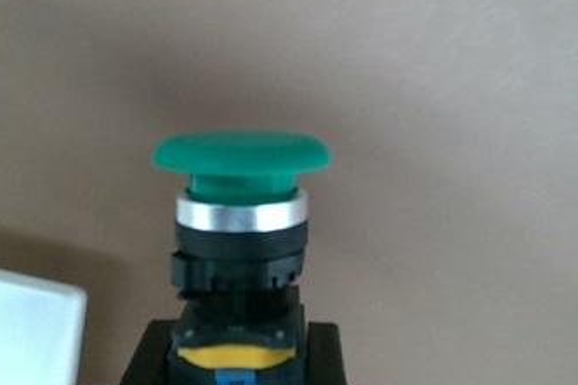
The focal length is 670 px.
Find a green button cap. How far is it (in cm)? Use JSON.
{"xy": [238, 169], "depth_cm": 13.5}
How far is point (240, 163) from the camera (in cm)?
13.6
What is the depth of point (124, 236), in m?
0.362
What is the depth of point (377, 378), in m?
0.357
